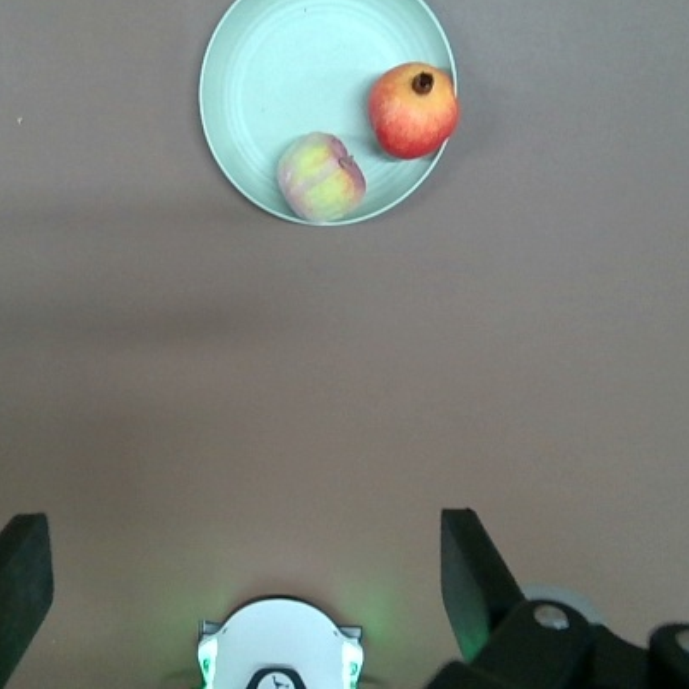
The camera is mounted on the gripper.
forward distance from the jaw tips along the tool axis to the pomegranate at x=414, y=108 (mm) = 378
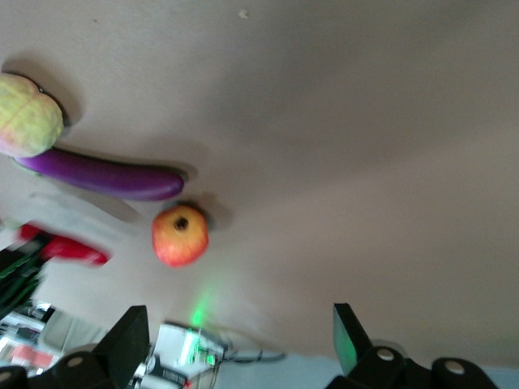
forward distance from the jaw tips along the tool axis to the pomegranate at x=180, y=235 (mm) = 214
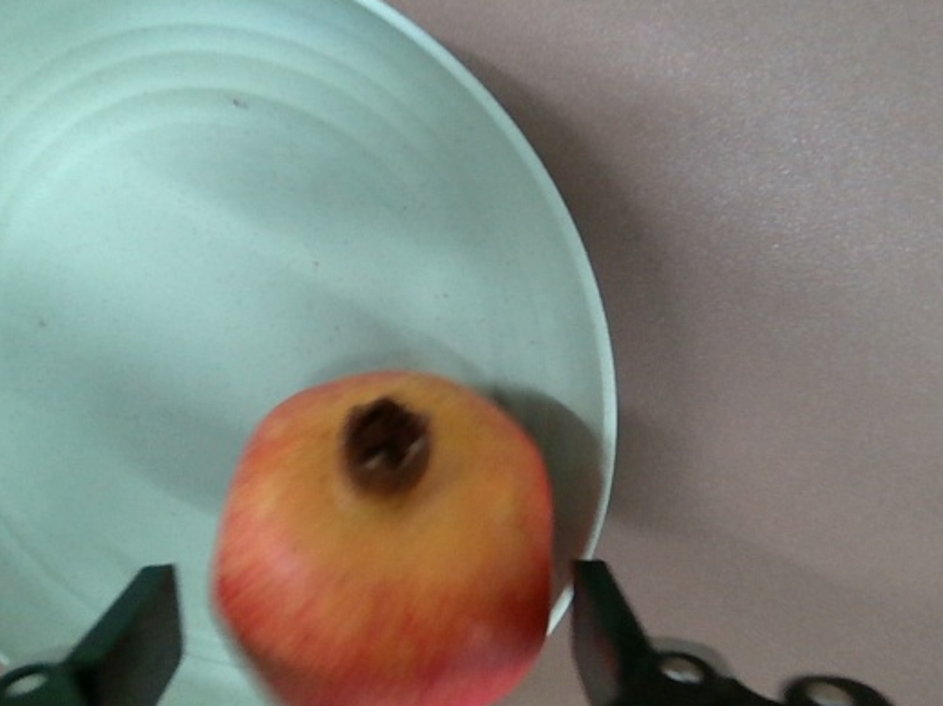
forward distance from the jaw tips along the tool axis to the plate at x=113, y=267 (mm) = 45
